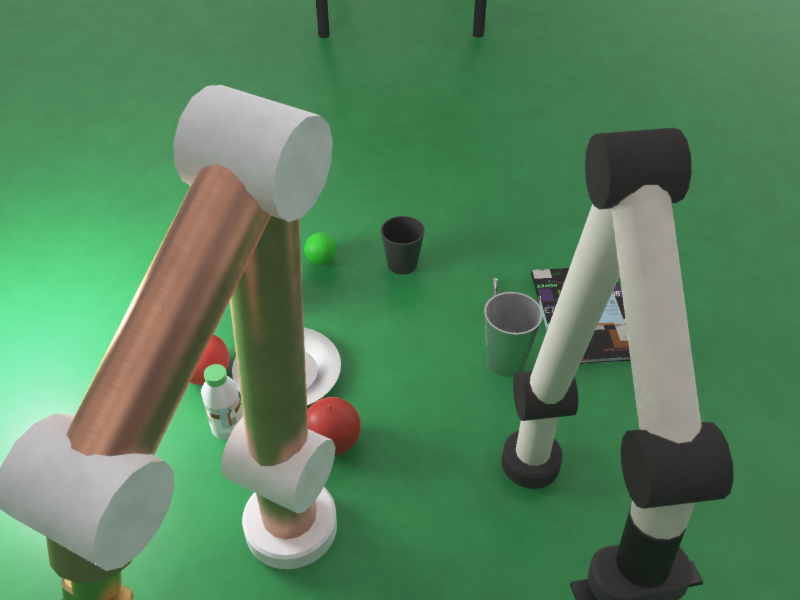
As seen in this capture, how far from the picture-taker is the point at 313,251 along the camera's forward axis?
1.442 metres

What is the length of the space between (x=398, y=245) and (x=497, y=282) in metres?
0.188

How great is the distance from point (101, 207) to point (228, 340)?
17.51 inches

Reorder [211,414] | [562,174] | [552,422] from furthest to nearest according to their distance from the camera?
[562,174]
[211,414]
[552,422]

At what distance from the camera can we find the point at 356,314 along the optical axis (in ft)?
4.579

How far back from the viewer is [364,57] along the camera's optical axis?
1.980 m

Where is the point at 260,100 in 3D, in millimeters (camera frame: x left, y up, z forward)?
(118, 169, 707)

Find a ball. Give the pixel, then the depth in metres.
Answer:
(320, 248), 1.439 metres

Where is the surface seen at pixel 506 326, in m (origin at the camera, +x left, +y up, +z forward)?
(-0.168, -0.042, 1.313)

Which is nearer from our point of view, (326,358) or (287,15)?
(326,358)

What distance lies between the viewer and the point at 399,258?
1.427 m

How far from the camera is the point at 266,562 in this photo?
1.075m

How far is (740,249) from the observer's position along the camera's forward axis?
4.954 feet

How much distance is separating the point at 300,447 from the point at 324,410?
0.680ft

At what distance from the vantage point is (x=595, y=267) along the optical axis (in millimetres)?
791

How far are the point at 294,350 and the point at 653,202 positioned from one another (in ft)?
1.254

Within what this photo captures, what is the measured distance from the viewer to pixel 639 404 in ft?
2.242

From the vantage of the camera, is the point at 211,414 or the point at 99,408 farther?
the point at 211,414
